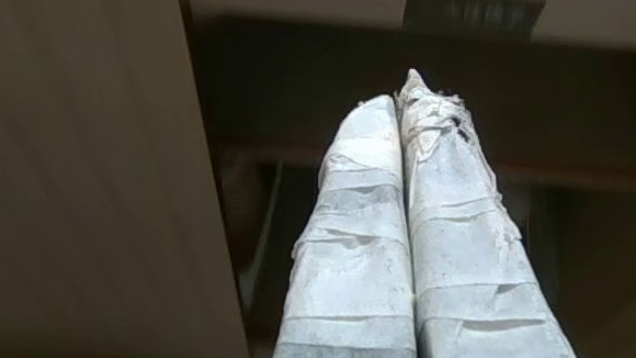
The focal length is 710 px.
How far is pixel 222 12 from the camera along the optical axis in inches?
14.70

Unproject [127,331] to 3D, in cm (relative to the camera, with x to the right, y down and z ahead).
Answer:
(-24.0, 18.9, 90.1)

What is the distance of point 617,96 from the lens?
0.753 metres

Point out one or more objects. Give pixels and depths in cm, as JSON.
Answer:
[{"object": "small black label", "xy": [472, 12], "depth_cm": 35.5}]

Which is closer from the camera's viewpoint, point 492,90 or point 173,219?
point 173,219

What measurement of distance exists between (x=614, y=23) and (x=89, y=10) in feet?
0.877

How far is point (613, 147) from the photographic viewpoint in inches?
28.56

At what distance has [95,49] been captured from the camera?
38.6cm

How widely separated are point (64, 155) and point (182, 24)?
185 mm

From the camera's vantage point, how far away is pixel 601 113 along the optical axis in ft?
2.439

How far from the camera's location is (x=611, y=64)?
2.507 ft

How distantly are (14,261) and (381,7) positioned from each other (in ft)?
1.664

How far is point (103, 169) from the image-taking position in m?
0.515

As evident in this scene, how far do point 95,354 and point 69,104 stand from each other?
0.668 metres

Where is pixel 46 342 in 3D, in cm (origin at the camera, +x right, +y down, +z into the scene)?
(-37.3, 22.2, 98.6)

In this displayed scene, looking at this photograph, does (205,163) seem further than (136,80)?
Yes

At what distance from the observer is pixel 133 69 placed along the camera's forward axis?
0.401 meters

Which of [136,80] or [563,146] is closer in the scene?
[136,80]
